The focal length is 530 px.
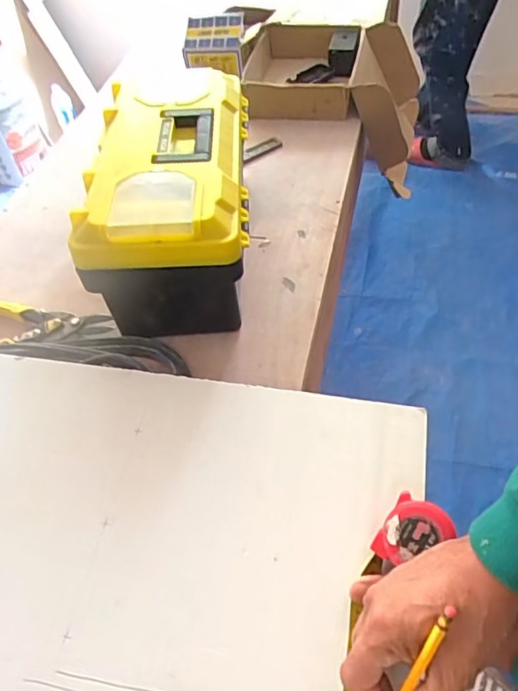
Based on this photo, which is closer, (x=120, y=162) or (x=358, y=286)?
(x=120, y=162)

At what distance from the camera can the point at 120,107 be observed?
753 mm

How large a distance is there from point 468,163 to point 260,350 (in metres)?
1.613

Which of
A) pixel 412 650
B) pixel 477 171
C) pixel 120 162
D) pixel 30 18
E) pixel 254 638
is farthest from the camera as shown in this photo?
pixel 477 171

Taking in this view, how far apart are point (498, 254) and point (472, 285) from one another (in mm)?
184

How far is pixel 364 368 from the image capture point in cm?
151.7

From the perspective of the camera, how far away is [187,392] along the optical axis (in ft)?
1.935

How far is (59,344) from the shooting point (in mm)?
698

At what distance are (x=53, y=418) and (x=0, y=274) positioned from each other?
336mm

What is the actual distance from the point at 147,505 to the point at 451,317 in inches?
49.81

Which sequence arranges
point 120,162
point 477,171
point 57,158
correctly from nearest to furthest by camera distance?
1. point 120,162
2. point 57,158
3. point 477,171

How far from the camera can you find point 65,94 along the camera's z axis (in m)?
2.074

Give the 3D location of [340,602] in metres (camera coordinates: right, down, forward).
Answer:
(0.071, 0.223, 0.461)

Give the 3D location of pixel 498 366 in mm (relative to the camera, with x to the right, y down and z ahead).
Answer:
(653, 58, 1450)

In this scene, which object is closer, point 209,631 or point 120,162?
point 209,631

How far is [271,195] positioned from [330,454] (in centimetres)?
52.0

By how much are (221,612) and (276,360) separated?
31.4cm

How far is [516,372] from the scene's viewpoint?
1437mm

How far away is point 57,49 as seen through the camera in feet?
5.213

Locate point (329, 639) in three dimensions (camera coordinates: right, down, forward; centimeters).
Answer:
(5.9, 24.7, 44.8)

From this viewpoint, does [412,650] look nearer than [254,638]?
Yes

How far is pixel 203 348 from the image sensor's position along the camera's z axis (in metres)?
0.710

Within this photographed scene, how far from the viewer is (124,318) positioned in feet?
2.256
